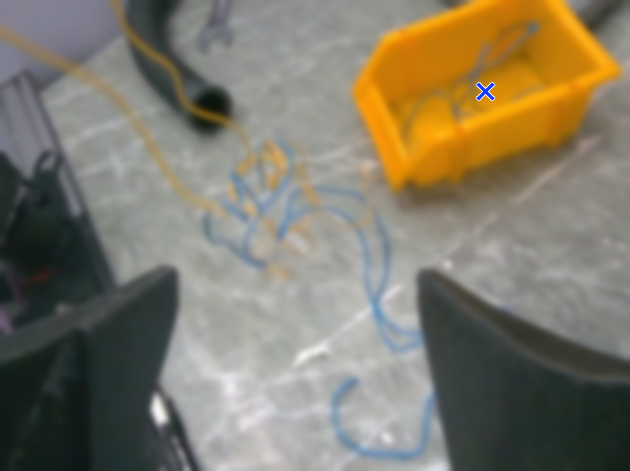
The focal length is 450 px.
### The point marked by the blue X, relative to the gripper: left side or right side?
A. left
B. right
B. right

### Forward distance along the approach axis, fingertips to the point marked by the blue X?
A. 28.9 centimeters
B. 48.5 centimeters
A. 28.9 centimeters

